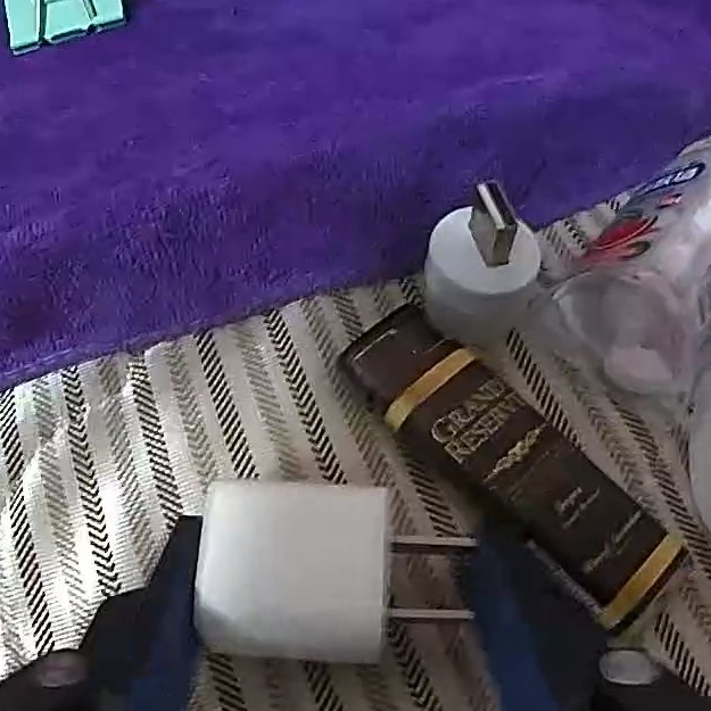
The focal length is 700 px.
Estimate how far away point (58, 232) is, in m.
0.120
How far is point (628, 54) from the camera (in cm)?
21.1
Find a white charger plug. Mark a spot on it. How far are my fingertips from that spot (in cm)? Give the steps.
Where the fingertips would meet: at (339, 539), depth ≈ 13.1 cm
White charger plug: at (292, 589), depth ≈ 9.9 cm
Forward = object depth - fingertip depth = 9.9 - 13.1 = -3.2 cm
Right of the fingertips ≈ -0.7 cm
Down from the fingertips ≈ 0.0 cm
Total distance = √(forward² + right² + down²) = √((-3.2)² + (-0.7)² + 0.0²) = 3.3 cm
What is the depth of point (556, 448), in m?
0.127
